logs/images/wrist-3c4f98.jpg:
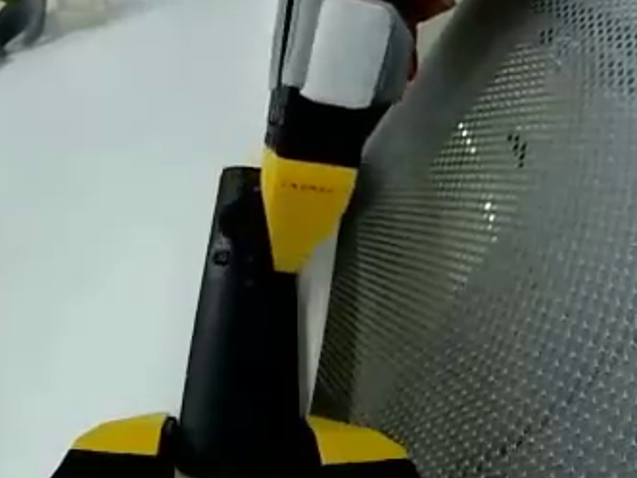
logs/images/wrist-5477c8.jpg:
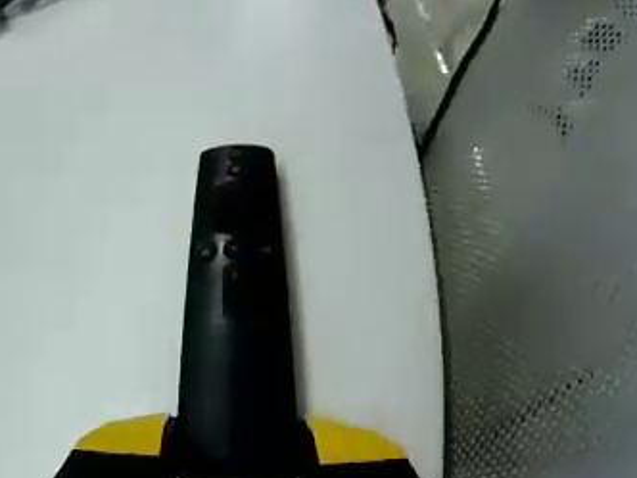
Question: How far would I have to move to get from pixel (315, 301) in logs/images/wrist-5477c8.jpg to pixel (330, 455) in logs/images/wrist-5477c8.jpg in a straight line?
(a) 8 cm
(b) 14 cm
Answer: a

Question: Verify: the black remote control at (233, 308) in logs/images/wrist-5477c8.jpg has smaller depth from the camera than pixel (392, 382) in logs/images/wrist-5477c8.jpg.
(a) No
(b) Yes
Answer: b

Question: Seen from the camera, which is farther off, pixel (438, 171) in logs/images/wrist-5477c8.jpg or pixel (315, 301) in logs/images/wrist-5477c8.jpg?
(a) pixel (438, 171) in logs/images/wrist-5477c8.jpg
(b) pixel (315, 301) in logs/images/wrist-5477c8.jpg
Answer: a

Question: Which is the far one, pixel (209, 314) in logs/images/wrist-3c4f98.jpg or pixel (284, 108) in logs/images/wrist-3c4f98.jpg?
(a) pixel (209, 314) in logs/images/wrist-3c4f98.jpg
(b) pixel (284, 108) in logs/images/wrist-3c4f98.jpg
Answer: a

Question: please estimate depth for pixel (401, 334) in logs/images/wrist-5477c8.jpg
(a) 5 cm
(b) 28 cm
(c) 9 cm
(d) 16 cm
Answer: d

